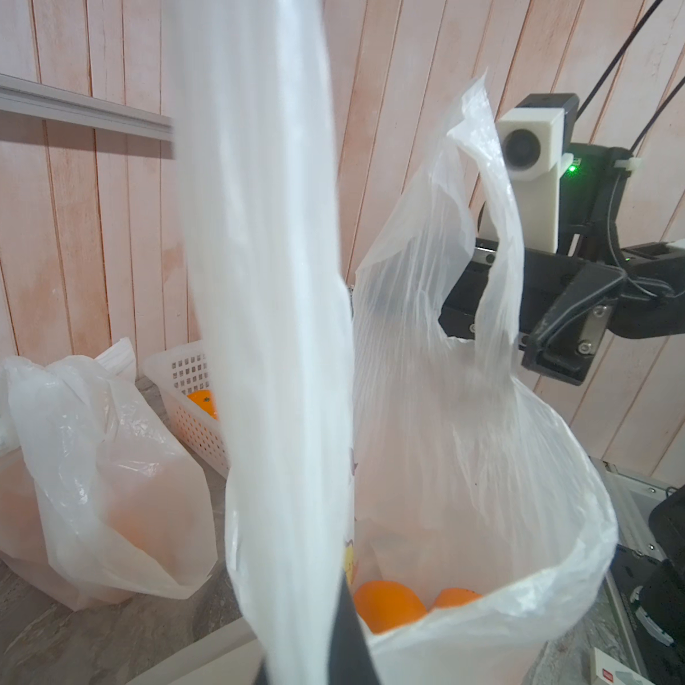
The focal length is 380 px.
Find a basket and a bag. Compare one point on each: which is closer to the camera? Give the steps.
Basket: pixel (177, 369), depth ~ 53.0 cm
Bag: pixel (85, 500), depth ~ 26.4 cm
Compare the depths: 26.4 < 53.0
Answer: bag
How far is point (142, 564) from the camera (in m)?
0.292
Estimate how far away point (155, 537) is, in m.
0.310
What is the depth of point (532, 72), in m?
0.567
